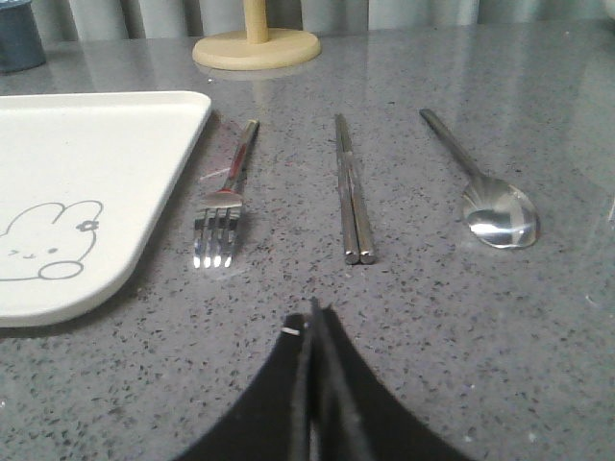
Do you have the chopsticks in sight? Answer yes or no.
Yes.
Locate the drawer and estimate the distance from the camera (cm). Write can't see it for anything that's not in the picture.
can't see it
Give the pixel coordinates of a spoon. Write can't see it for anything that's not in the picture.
(485,191)
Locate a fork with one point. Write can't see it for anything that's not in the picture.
(223,207)
